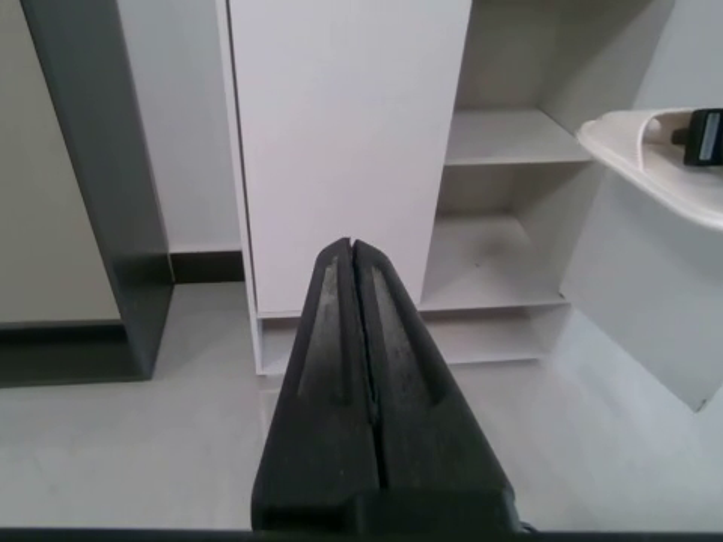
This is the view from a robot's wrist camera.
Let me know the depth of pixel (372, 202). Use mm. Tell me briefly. Roughly 581 mm from the viewpoint.
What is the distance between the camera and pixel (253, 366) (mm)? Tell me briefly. That's 750 mm.
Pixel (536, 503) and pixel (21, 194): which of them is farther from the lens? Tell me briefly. I think pixel (536, 503).
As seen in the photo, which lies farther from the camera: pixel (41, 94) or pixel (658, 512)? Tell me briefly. Pixel (658, 512) is further.
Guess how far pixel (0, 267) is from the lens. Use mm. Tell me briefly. It's 541 mm away.
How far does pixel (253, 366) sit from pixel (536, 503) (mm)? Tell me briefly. Estimated: 428 mm.
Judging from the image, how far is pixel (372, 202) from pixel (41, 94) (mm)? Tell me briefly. I get 359 mm.
